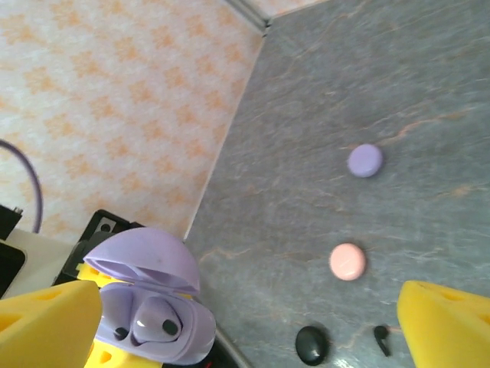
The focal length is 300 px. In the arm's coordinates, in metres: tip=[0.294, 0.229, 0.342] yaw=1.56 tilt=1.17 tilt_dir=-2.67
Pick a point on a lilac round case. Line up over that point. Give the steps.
Lilac round case: pixel (364, 161)
Where the gripper would land: right of the picture
Offset right in the picture ~ -0.082 m
Offset up in the picture ~ 0.216 m
Picture right, in the arm's axes = (cos(yaw), sin(yaw)) = (cos(1.56), sin(1.56)) = (0.011, 1.000)
Picture up, in the arm's axes = (-sin(yaw), cos(yaw)) = (-1.000, 0.011)
Move = offset right * picture right + offset up * picture up = -0.082 * (0.011, 1.000) + 0.216 * (-1.000, 0.011) = (-0.217, -0.080) m
New position = tip + move = (0.294, 0.229) + (-0.217, -0.080) = (0.077, 0.149) m
Length of the move = sqrt((-0.217)**2 + (-0.080)**2) = 0.231 m
Lined up already (within 0.02 m)? 0.231 >= 0.02, so no
